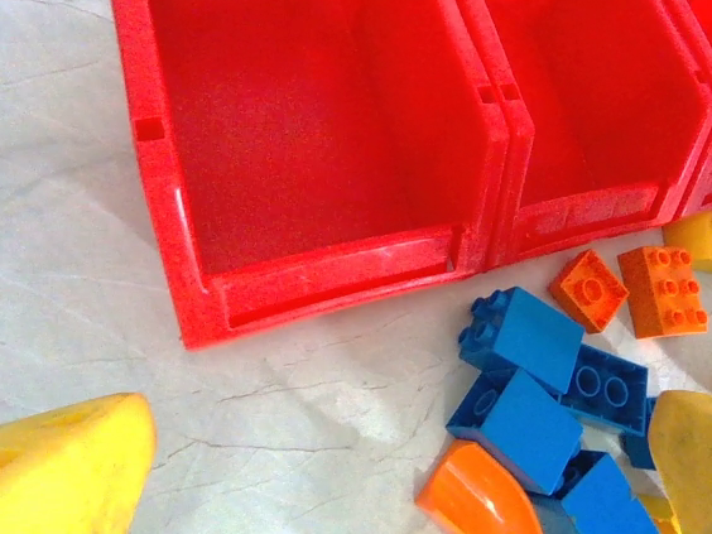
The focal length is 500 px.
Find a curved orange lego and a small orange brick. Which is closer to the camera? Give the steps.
Curved orange lego: at (472, 496), depth ~ 19.7 cm
Small orange brick: at (660, 282), depth ~ 25.8 cm
Compare the depths: 19.7 < 25.8
Answer: curved orange lego
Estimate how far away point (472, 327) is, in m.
0.23
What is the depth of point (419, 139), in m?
0.22
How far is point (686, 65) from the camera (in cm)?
22.8
